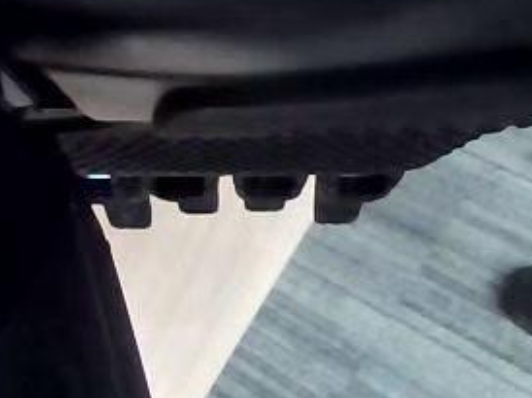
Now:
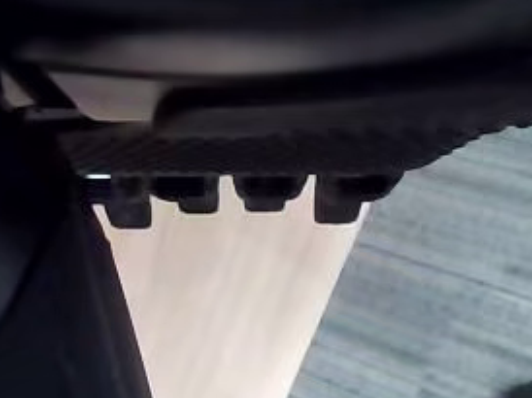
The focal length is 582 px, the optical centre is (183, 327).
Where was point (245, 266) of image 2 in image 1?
hidden
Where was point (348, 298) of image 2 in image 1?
hidden
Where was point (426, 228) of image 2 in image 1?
hidden
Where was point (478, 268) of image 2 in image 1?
[501, 152]
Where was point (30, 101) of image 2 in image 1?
on the gripper
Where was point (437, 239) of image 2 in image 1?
hidden
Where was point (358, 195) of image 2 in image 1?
on the gripper
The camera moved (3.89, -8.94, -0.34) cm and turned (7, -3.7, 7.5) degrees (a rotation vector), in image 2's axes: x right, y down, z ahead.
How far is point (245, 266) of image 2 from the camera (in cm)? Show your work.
In image 1: hidden, so can't triangulate
Estimated depth ≈ 61.4 cm
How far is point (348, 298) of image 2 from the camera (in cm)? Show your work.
In image 1: hidden, so can't triangulate
Estimated depth ≈ 63.5 cm
